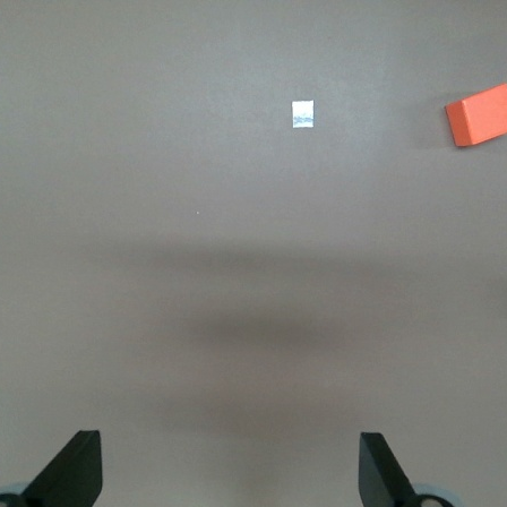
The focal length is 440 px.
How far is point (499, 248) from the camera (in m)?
0.543
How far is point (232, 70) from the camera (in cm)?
50.8
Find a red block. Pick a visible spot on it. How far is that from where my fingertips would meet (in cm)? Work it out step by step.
Where the fingertips would meet: pixel (231, 442), depth: about 16.4 cm
Red block: pixel (483, 115), depth: about 46.4 cm
Forward = object depth - fingertip depth = 46.4 - 16.4 = 30.0 cm
Right of the fingertips: about 25.0 cm
Down from the fingertips: about -23.4 cm
Total distance = sqrt(forward^2 + right^2 + down^2) = sqrt(30.0^2 + 25.0^2 + (-23.4)^2) = 45.5 cm
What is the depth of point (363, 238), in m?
0.548
